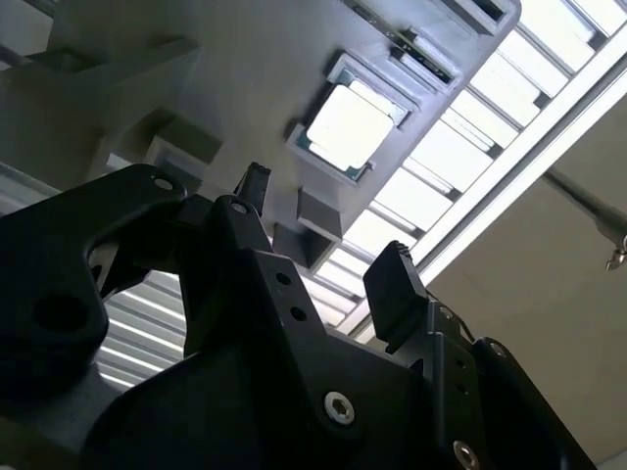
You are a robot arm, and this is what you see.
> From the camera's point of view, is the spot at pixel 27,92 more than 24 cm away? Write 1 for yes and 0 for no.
0
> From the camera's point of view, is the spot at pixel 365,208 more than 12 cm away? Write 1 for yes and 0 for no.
1
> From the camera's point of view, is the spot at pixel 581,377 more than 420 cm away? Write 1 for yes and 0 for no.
0
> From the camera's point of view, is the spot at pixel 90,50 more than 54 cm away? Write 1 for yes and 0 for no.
0
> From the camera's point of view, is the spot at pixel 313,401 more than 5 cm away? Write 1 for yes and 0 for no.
1
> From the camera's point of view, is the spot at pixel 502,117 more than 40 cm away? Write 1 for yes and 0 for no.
0
